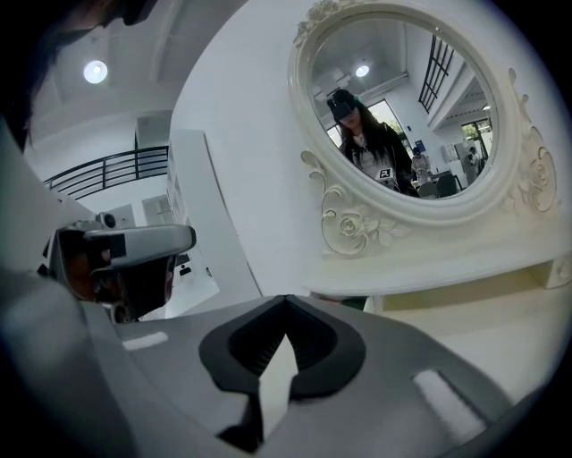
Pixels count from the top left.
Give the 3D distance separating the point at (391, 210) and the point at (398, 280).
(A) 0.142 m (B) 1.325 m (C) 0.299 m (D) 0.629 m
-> (A) 0.142 m
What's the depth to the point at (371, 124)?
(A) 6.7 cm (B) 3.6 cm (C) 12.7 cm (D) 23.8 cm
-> (D) 23.8 cm
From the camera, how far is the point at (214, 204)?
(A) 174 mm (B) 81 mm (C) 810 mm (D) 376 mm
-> (C) 810 mm
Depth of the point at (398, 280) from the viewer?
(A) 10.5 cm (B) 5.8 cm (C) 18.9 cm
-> (C) 18.9 cm
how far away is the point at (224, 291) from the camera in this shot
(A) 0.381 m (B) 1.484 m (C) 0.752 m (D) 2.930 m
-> (C) 0.752 m
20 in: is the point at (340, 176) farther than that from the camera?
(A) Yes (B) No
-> (B) No
